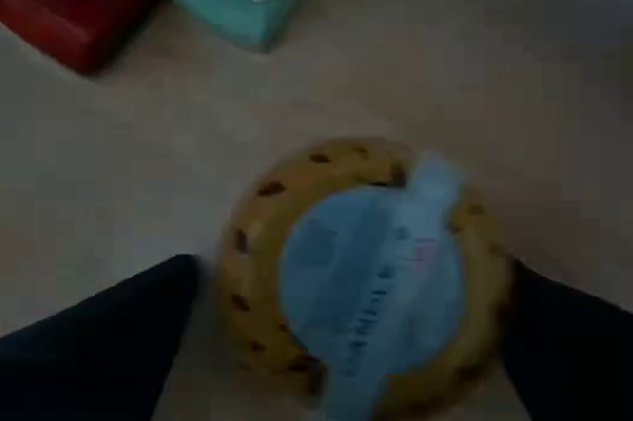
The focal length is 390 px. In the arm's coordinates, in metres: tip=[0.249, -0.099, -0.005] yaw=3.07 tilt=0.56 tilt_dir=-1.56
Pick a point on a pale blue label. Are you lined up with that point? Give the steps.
Pale blue label: at (368, 283)
Where the gripper would land: (328, 272)
Error right in the picture ≈ 0.007 m
Error up in the picture ≈ -0.003 m
Picture right, in the arm's axes = (cos(yaw), sin(yaw)) = (cos(3.07), sin(3.07)) = (-0.997, 0.072)
Picture up, in the arm's axes = (-sin(yaw), cos(yaw)) = (-0.072, -0.997)
Move = error right × picture right + error up × picture up = 0.007 × (-0.997, 0.072) + (-0.003) × (-0.072, -0.997) = (-0.007, 0.003) m
New position = tip + move = (0.249, -0.099) + (-0.007, 0.003) = (0.242, -0.096) m
Distance to move = √((-0.007)² + 0.003²) = 0.008 m
Lined up (within 0.02 m)? 0.008 < 0.02, so yes
